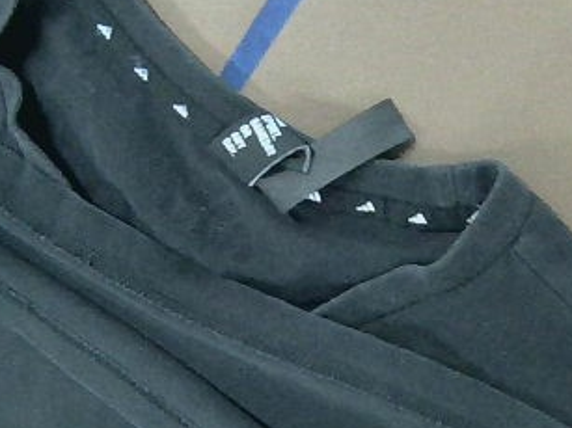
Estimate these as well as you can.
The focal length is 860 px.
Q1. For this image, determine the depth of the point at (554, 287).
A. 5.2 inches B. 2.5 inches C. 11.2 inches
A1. C. 11.2 inches

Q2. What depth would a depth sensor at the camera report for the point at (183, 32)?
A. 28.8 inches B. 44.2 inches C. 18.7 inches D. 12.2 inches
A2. D. 12.2 inches

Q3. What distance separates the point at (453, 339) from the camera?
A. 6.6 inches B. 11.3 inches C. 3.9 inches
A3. B. 11.3 inches

